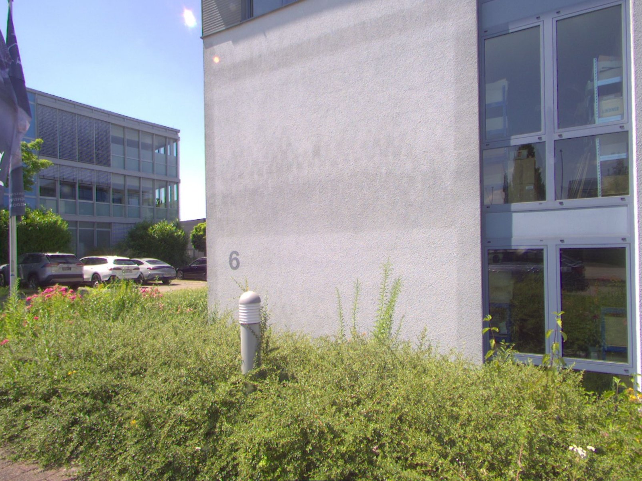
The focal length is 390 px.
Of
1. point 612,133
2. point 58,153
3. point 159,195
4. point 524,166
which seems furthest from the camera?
point 159,195

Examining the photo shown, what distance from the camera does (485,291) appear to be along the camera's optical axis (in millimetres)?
6279

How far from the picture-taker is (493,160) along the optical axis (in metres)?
6.68

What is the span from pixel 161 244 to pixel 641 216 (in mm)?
27349

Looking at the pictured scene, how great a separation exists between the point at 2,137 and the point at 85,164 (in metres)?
24.9

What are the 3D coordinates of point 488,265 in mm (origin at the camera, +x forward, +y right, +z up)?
(6290, 2642, -378)

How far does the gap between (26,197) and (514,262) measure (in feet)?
31.4

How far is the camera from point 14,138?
20.0 ft

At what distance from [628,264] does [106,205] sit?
30.8m

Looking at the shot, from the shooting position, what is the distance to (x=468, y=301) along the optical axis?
626 centimetres

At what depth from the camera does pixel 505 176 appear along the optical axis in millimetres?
6661

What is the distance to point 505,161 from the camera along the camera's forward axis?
6.68 metres

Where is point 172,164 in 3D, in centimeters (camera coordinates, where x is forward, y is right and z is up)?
(3351, -1274, 625)

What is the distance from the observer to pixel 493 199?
684 cm

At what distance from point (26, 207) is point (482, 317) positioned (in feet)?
28.7

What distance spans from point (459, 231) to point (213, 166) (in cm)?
542

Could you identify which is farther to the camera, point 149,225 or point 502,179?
point 149,225

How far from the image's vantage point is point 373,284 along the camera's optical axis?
22.9 feet

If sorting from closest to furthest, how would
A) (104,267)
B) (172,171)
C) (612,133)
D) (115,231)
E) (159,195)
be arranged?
(612,133), (104,267), (115,231), (172,171), (159,195)

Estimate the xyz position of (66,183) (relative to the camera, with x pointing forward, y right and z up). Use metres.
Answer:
(30.84, -20.35, 4.37)

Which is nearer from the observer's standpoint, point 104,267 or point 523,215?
point 523,215

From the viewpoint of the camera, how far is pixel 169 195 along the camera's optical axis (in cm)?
3303

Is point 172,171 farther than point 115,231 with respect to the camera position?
Yes
